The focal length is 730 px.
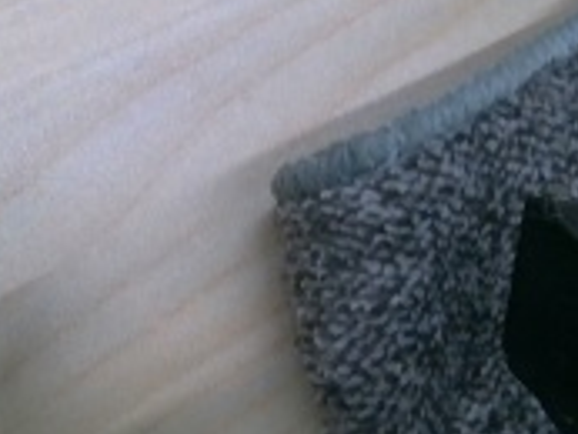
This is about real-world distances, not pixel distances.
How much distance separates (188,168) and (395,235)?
0.129 feet

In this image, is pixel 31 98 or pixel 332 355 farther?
pixel 31 98

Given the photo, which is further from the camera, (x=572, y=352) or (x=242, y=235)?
(x=242, y=235)

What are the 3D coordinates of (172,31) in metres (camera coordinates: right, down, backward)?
(-0.021, -0.034, -0.130)

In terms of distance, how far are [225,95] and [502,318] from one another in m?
0.059

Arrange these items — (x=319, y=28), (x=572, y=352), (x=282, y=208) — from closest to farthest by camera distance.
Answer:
(x=572, y=352) < (x=282, y=208) < (x=319, y=28)

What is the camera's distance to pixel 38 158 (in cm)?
11.8

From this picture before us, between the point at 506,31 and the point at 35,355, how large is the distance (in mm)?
105

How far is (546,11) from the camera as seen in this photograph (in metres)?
0.149

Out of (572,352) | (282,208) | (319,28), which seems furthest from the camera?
(319,28)

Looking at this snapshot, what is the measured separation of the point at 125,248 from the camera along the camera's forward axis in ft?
0.383

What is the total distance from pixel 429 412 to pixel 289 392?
25mm

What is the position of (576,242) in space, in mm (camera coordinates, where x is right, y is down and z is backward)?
(32, 3, -89)

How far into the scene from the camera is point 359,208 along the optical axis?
0.101m

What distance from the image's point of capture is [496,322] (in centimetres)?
10.5

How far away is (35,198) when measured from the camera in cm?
11.6

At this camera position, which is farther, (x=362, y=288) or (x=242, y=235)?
(x=242, y=235)

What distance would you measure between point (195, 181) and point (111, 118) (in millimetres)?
18

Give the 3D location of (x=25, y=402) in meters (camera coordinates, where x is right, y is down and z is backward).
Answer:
(-0.040, 0.028, -0.106)

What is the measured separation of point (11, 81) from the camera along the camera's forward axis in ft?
0.395

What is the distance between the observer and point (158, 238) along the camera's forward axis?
118 mm

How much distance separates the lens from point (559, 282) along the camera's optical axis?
0.301 feet

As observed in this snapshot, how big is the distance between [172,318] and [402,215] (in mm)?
40
